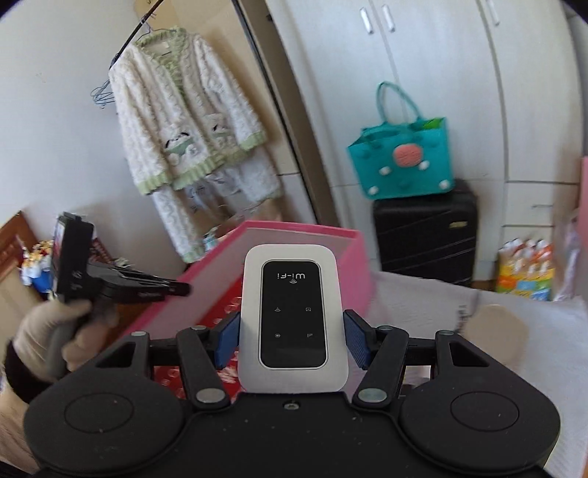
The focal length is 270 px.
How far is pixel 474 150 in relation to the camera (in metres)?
0.731

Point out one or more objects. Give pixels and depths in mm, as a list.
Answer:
- round beige case (496, 327): 230 mm
- pink box (358, 270): 313 mm
- black suitcase (426, 235): 783 mm

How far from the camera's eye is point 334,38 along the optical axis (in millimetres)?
696

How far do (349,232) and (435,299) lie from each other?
0.148 metres

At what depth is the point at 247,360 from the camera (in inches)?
4.61

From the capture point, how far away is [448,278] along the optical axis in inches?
32.91

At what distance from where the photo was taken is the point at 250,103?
42.57 inches

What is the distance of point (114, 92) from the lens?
0.723 m

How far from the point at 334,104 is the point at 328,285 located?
0.928m

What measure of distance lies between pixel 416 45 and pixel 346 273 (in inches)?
32.21

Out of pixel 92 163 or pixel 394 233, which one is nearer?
pixel 394 233

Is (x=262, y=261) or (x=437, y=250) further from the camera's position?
(x=437, y=250)

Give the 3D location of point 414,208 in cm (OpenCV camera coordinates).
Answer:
(37.7, -14.2, 76.4)

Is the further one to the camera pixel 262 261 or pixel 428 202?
pixel 428 202

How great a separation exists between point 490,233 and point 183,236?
124.4 centimetres

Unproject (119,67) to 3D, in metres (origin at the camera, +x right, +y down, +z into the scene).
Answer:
(-0.627, -0.684, 0.675)

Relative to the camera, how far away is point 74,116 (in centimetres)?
94.4

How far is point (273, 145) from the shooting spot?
1.206 metres
